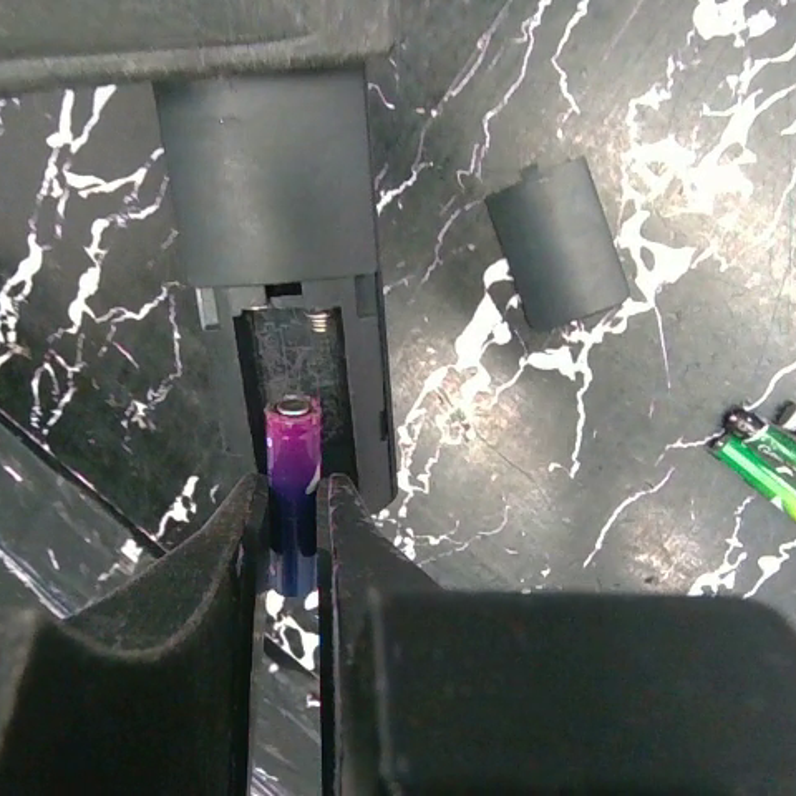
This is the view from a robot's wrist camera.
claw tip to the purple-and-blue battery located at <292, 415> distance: 2 cm
